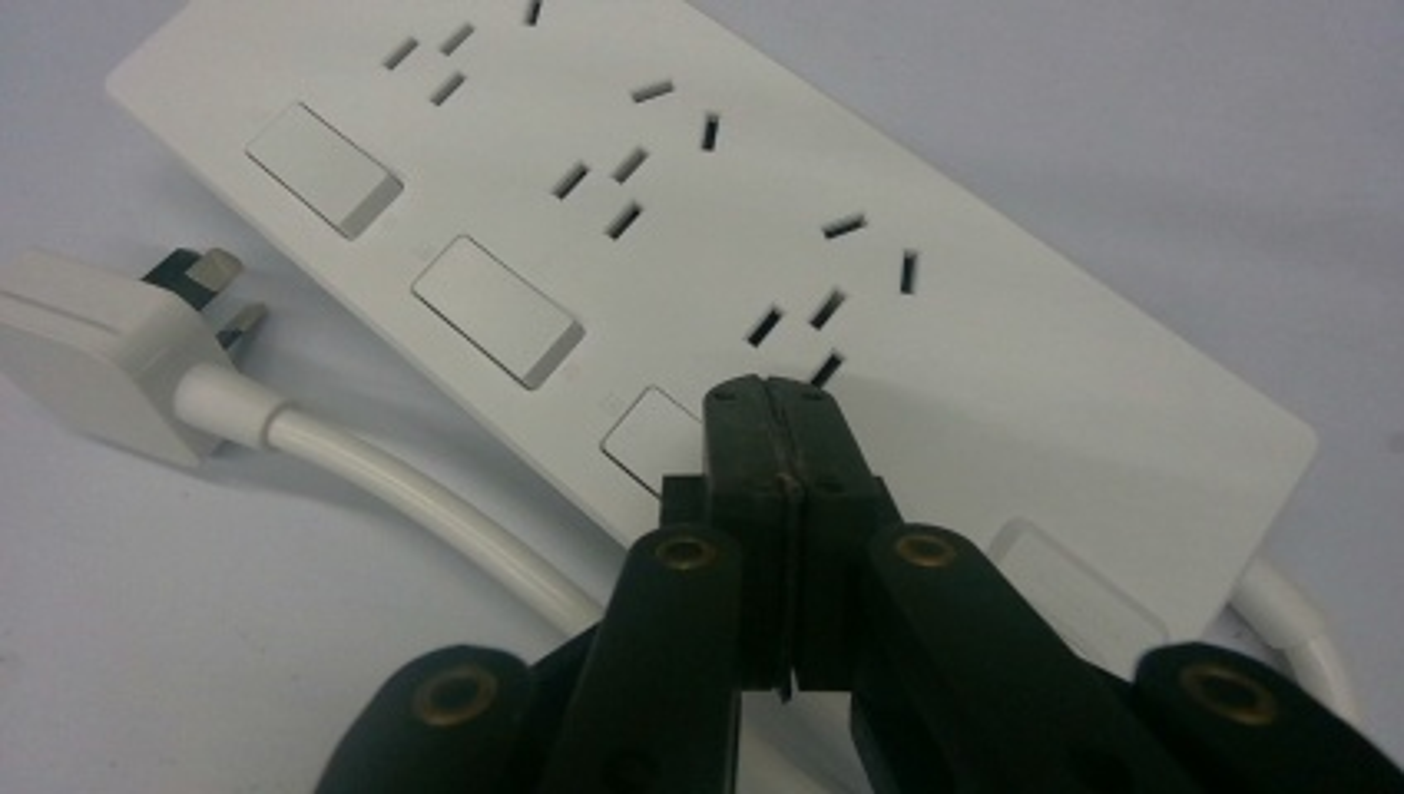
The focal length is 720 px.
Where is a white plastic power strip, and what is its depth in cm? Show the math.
Pixel: (697, 216)
Opposite edges: (619, 541), (890, 140)
Size in the image = √((890 - 619)² + (541 - 140)²) = 484 px
Actual size ≈ 8.5 cm
Distance from the camera = focal length · actual size / size in the image = 720 · 8.5 / 484 = 12.6 cm
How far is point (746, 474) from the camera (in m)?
0.08
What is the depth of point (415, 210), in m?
0.13
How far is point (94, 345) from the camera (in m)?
0.11
